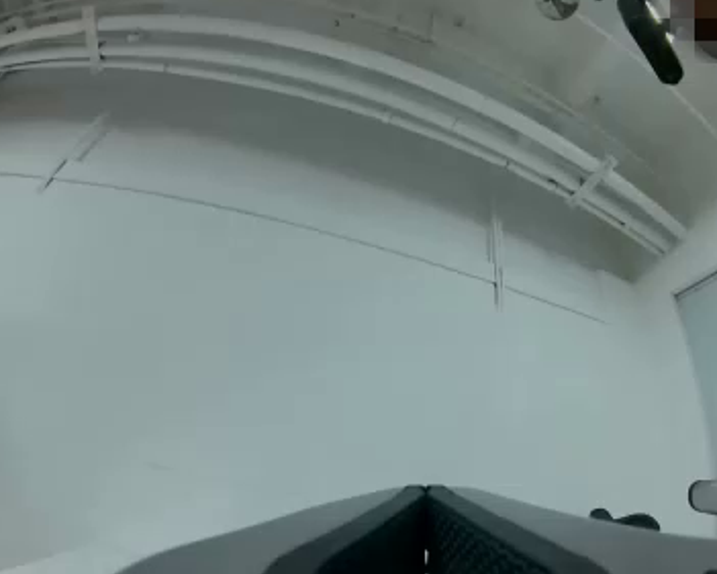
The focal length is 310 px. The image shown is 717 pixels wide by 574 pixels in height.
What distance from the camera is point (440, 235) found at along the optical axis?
1.61 meters

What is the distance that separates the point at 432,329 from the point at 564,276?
3.535 ft

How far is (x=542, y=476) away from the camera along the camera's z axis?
98.0 cm

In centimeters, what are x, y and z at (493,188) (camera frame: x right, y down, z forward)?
(89.1, -70.0, 196.8)

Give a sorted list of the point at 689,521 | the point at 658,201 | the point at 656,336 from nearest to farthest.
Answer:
the point at 689,521
the point at 656,336
the point at 658,201

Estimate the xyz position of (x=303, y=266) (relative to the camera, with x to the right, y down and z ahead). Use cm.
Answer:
(-23.3, -8.8, 133.5)

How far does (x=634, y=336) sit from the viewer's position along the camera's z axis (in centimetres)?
153.3

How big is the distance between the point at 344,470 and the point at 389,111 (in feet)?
5.32

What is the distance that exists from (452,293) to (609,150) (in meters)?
1.78

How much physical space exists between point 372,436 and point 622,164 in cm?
255.8

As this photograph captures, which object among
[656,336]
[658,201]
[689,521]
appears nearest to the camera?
[689,521]

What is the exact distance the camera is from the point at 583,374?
128.8 cm

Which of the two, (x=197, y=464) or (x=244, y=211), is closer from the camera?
(x=197, y=464)

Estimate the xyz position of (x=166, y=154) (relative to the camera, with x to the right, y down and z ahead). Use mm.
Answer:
(-1045, -733, 1578)

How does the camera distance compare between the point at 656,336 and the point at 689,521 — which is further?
the point at 656,336

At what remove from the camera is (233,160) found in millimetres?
1629

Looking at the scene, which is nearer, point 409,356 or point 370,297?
point 409,356

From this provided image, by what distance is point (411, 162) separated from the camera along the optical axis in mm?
1914

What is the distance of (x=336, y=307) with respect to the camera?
125.9 centimetres

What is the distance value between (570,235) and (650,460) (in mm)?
1612

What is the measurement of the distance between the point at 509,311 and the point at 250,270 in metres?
1.21

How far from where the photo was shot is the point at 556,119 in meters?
1.78

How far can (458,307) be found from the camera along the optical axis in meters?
1.36
